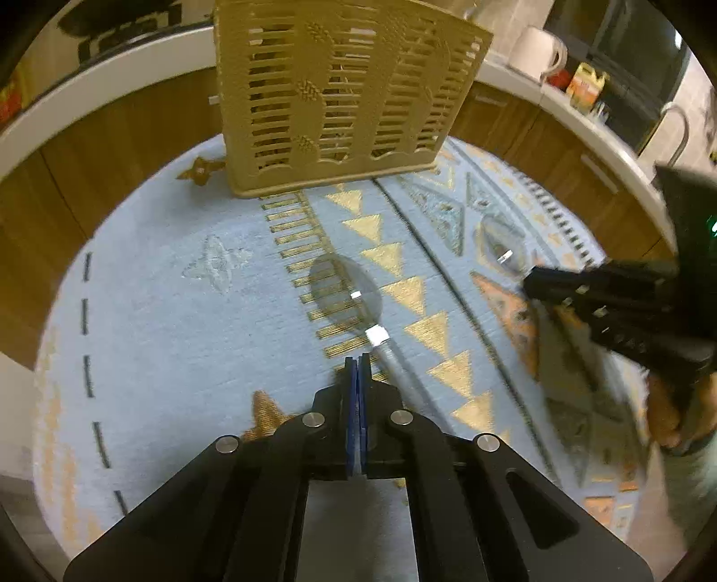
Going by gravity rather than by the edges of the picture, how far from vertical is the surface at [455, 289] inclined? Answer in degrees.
90
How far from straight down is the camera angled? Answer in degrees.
31
